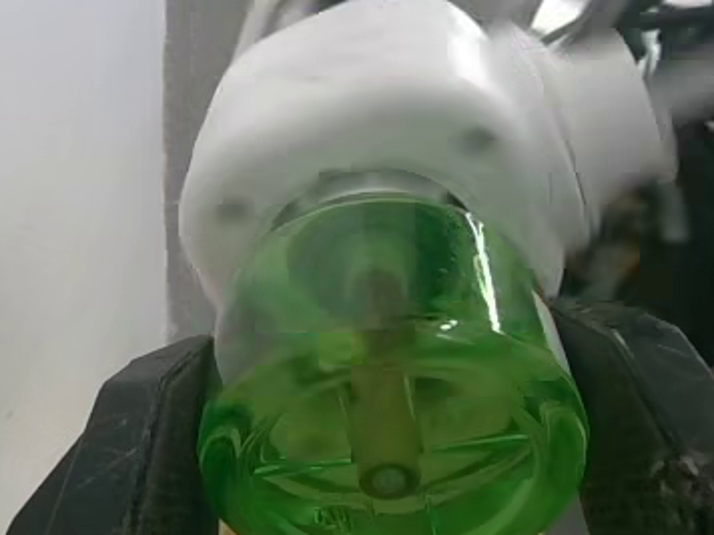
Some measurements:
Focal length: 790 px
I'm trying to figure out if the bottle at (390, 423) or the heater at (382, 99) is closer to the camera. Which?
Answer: the bottle
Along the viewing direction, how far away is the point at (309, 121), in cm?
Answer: 11.0 cm
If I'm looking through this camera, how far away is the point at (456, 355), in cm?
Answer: 7.9 cm
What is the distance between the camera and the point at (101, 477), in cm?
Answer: 6.8 cm
